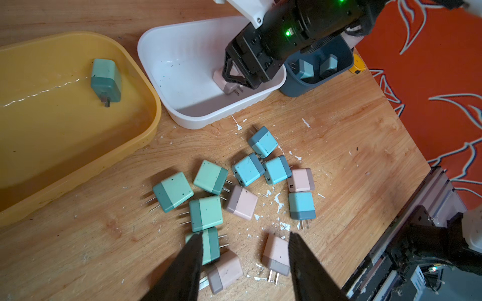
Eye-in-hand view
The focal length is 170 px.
### Where in the image can you see any outer pink plug?
(276,251)

### Along the viewing direction, how far away is the dark blue bin? No need to be exact.
That's 36 cm.

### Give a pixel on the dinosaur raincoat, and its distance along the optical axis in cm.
The camera can't see the dinosaur raincoat from here.

### Give a pixel on a mint green plug, and its distance along the optical axis in cm.
(212,244), 24 cm

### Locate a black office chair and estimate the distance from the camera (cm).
I can't tell, because I don't see any black office chair.

